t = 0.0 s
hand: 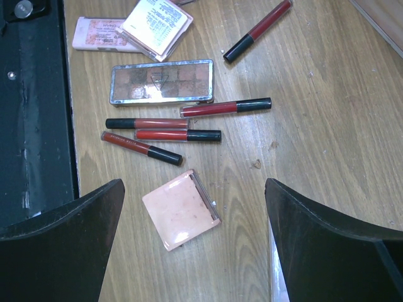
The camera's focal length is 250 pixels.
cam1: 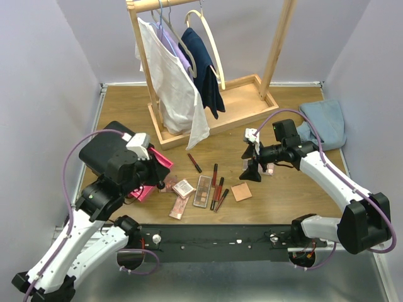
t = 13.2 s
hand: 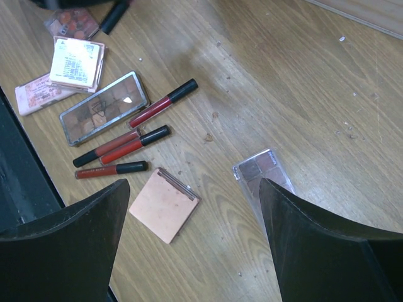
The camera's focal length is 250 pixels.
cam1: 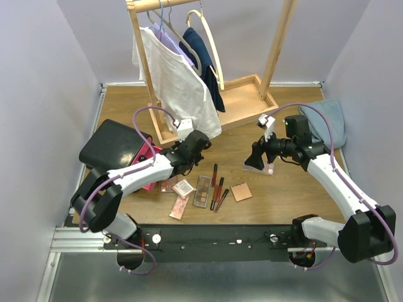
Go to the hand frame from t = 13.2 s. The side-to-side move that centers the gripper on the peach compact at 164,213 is 4.0 cm left.
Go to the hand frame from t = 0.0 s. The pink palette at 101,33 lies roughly 28.0 cm from the fingertips.
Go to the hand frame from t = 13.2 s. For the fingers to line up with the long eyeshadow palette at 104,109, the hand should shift 12.5 cm left.
